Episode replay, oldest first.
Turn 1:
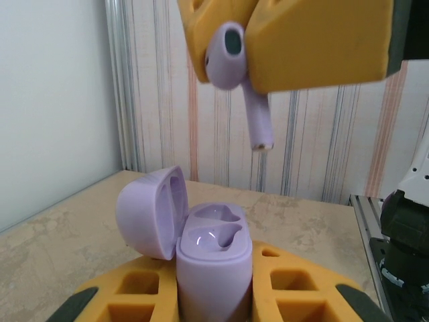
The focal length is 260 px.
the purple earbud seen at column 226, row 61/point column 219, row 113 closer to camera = purple earbud seen at column 226, row 61
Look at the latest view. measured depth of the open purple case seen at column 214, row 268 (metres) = 0.062
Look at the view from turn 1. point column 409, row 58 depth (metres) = 0.105
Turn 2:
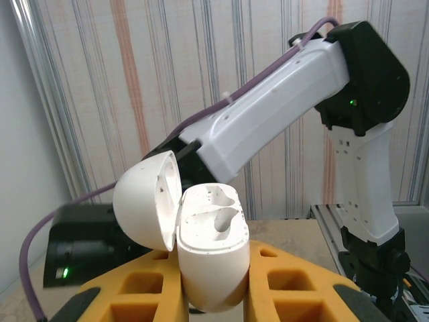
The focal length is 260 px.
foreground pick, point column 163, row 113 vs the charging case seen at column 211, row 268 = charging case seen at column 211, row 268
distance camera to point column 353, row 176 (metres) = 0.364
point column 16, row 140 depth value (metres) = 0.715
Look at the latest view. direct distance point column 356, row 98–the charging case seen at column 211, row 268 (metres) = 0.297
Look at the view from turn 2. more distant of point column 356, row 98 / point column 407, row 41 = point column 407, row 41
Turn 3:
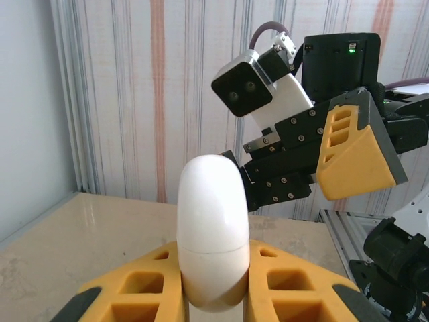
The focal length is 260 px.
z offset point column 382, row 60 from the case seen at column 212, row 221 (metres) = 0.544
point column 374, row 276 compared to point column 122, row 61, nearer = point column 374, row 276
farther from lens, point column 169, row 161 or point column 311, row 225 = point column 169, row 161
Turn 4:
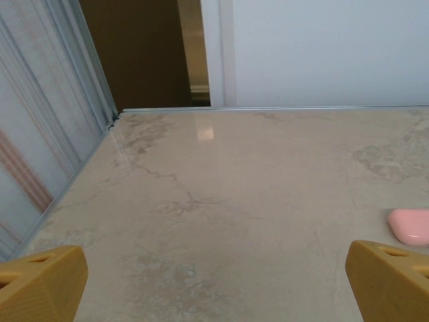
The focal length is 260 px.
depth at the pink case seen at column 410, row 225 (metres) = 0.294
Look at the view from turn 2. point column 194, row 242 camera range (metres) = 0.069
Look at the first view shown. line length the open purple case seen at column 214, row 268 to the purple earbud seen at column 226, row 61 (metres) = 0.048
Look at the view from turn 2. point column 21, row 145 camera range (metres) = 0.729
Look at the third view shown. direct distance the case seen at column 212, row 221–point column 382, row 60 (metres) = 0.720
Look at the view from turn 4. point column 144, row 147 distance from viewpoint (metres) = 0.487
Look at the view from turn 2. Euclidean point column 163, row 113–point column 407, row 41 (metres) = 0.630
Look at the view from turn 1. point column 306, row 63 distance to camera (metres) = 0.062
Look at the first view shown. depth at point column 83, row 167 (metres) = 0.855
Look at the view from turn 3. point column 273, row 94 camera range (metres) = 0.211
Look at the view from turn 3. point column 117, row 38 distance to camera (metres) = 0.691
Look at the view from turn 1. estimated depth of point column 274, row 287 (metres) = 0.072
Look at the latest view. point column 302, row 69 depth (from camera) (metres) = 0.588
